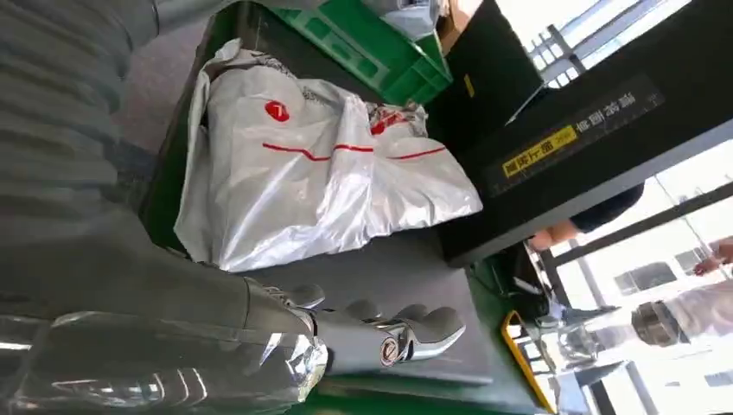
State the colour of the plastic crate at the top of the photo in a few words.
Green

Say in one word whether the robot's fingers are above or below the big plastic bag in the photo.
Below

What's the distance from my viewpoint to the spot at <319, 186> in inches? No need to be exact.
approx. 11 inches

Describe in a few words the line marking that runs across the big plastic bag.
A thin red line

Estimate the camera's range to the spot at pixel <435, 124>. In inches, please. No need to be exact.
approx. 35 inches

